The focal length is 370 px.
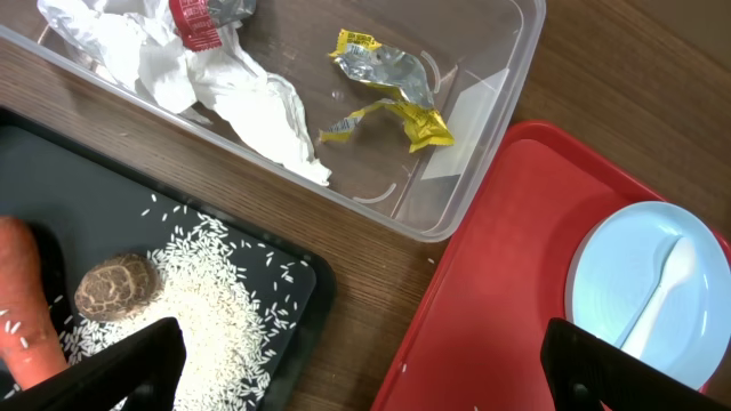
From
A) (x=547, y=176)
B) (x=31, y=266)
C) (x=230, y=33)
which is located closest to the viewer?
(x=31, y=266)

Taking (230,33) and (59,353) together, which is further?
(230,33)

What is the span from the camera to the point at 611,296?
0.346 m

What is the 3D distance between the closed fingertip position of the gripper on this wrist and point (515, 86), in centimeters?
19.8

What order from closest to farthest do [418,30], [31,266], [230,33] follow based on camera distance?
1. [31,266]
2. [230,33]
3. [418,30]

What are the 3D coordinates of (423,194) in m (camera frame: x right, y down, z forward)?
(0.042, -0.009, 0.274)

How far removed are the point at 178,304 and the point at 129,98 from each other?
148 mm

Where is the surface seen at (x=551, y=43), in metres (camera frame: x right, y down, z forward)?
(0.180, -0.158, 0.357)

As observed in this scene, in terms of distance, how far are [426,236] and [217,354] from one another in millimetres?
181

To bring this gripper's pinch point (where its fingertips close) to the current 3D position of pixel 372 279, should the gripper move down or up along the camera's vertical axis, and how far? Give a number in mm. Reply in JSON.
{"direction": "down", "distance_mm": 25}

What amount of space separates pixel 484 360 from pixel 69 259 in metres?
0.330

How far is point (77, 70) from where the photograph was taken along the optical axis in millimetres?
257

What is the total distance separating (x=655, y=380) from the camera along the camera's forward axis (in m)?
0.063

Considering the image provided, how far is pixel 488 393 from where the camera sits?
31.8 centimetres

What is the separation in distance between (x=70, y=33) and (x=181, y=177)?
0.107 meters

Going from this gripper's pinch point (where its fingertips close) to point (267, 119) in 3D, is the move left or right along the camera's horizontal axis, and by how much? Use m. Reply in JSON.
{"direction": "left", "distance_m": 0.068}

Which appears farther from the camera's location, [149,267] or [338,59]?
[338,59]

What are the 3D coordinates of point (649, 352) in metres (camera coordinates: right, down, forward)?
(0.272, 0.140, 0.352)

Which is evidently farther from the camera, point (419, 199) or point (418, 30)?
point (418, 30)

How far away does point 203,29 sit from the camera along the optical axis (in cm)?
24.6

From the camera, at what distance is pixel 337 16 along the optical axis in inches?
12.12

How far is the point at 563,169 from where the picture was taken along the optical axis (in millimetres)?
347

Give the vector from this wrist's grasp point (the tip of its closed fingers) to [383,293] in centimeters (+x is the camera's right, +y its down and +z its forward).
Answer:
(1.5, 3.8, 21.0)

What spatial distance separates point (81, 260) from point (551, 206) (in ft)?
1.253

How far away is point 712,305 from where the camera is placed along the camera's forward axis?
0.363m

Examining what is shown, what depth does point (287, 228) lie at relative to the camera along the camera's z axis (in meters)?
0.291

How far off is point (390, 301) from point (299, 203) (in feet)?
0.358
